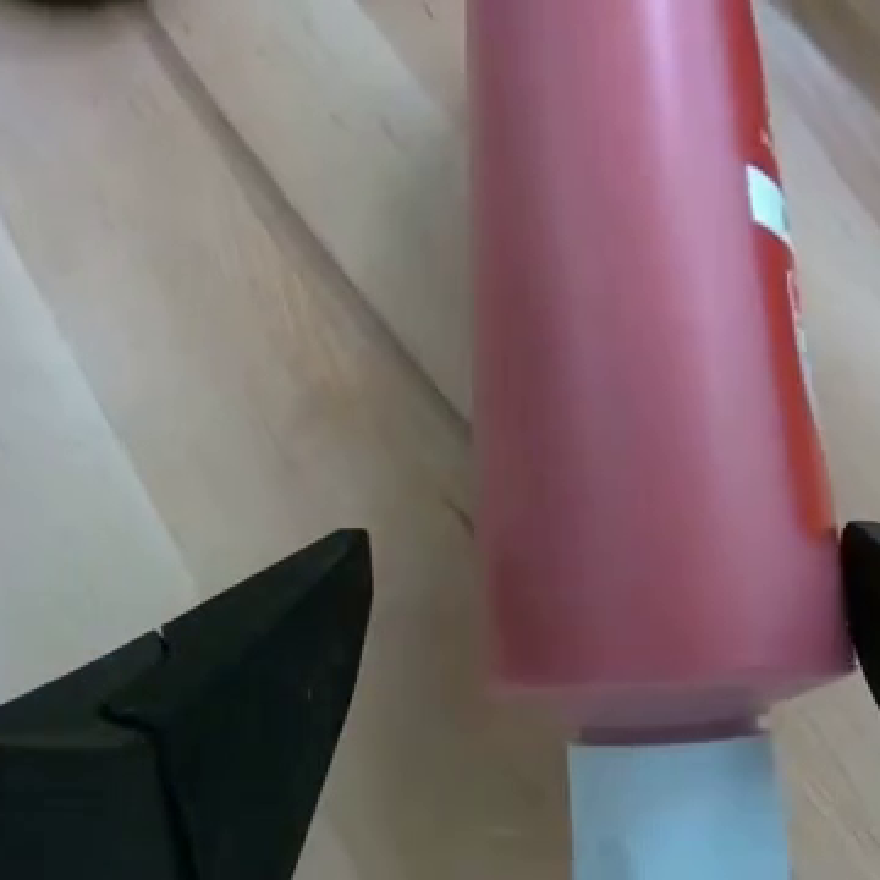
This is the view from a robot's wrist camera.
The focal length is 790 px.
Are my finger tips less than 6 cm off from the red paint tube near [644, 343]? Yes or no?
Yes
